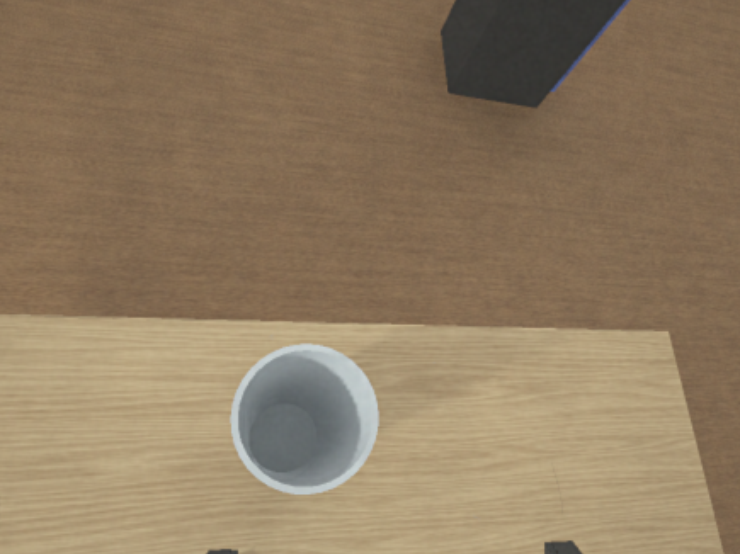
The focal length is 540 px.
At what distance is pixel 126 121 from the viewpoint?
142.6 centimetres

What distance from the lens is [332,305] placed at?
1384mm

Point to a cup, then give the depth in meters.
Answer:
(305, 418), 0.344 meters

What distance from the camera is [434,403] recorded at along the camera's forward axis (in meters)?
0.374

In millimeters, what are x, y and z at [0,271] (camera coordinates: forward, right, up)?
(1217, -801, 12)

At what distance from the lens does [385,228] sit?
59.38 inches

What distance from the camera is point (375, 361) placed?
14.74 inches

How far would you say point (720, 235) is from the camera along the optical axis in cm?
185.5

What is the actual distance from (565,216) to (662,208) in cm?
41.3

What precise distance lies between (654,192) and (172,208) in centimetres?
155.9

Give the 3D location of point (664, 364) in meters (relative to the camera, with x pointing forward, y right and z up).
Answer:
(0.437, 0.245, -0.073)

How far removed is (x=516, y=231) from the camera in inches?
63.92

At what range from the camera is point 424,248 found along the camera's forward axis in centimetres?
151.7
